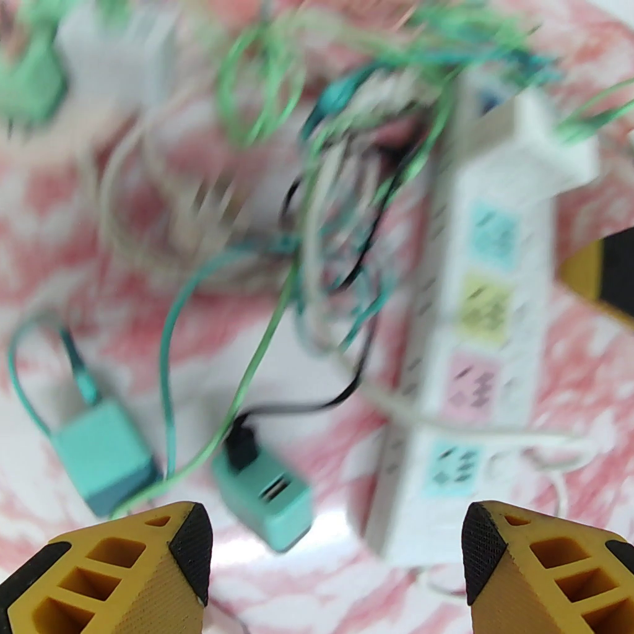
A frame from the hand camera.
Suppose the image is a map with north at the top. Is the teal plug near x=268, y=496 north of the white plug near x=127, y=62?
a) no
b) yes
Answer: a
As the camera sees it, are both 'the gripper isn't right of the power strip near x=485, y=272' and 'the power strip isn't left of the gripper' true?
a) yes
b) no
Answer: a
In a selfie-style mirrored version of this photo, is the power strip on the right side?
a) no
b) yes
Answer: a
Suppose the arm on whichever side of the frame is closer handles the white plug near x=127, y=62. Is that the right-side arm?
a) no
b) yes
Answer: a
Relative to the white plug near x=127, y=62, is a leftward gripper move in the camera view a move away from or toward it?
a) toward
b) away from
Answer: a
